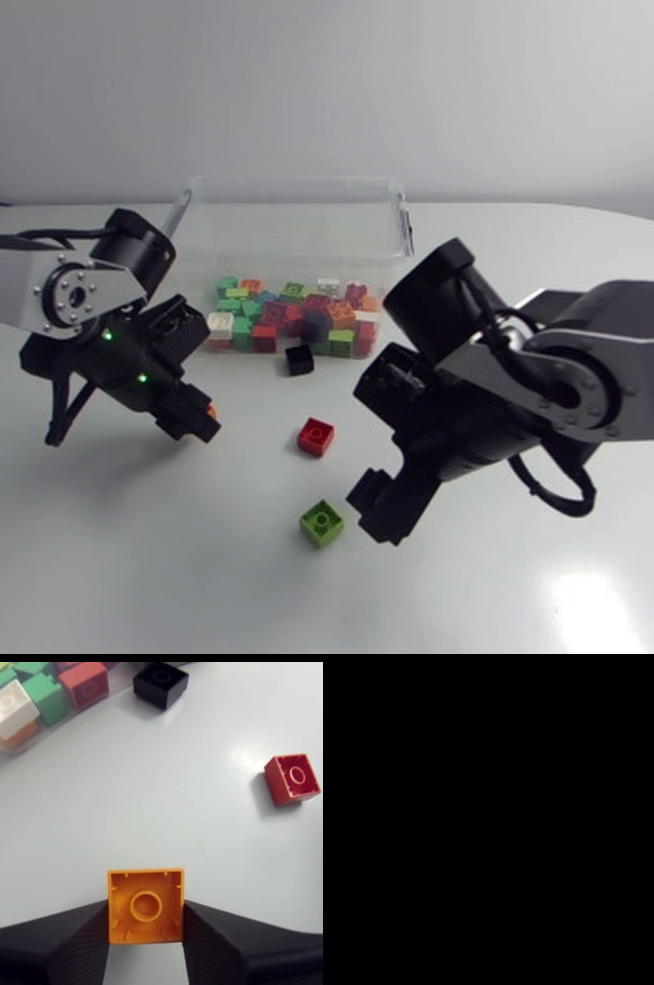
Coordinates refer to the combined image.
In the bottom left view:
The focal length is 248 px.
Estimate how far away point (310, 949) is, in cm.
3.7
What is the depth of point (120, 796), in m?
0.16
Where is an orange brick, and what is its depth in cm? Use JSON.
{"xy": [146, 906], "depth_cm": 10.2}
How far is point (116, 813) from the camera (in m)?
0.16
